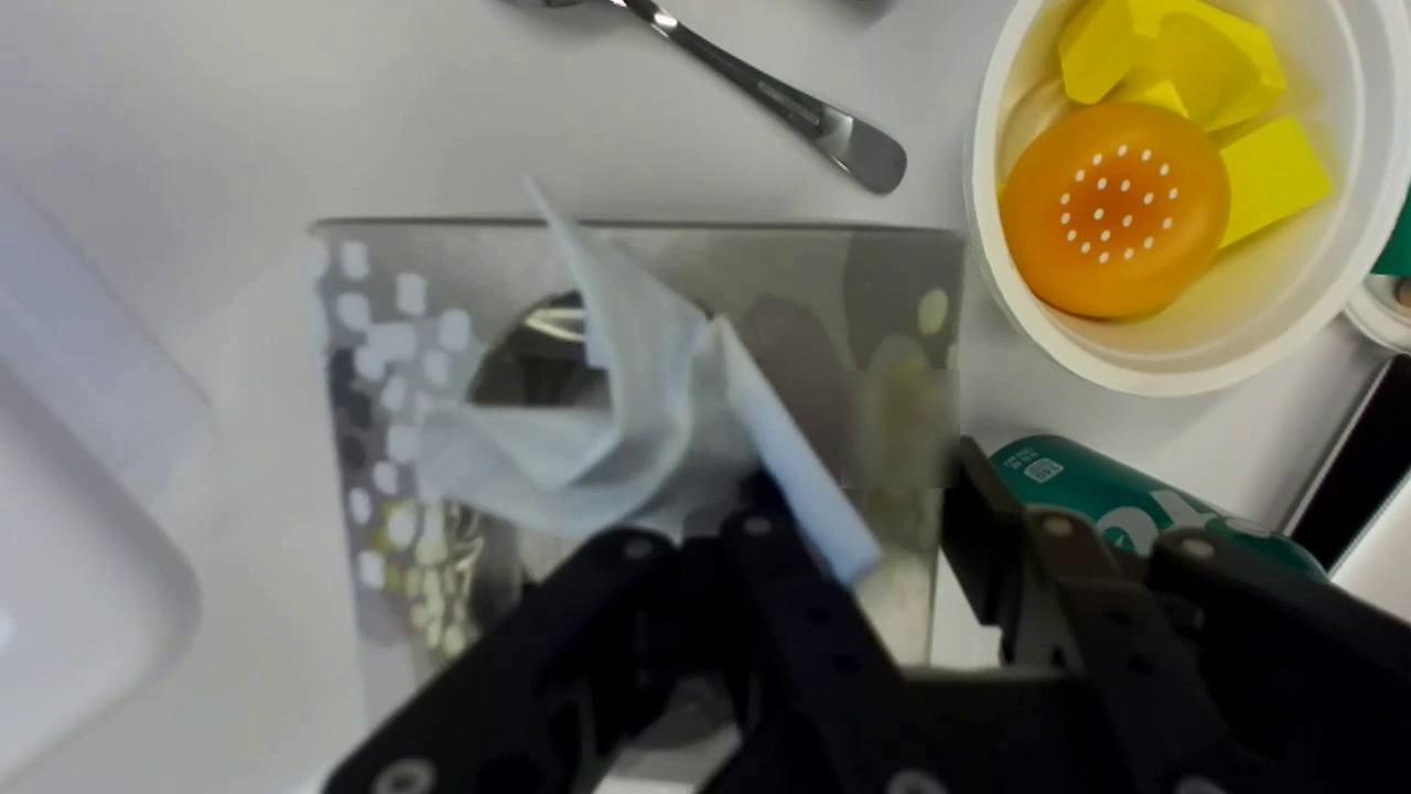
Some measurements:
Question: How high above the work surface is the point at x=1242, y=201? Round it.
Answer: about 4 cm

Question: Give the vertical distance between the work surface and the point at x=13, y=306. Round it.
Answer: about 0 cm

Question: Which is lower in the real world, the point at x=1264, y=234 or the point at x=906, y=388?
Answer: the point at x=1264, y=234

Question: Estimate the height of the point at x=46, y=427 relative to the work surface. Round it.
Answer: about 12 cm

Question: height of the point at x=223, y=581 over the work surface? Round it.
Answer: about 0 cm

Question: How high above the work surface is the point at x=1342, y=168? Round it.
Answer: about 5 cm

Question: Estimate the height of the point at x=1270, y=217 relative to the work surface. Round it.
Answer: about 5 cm

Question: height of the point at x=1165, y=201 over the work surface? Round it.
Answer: about 5 cm

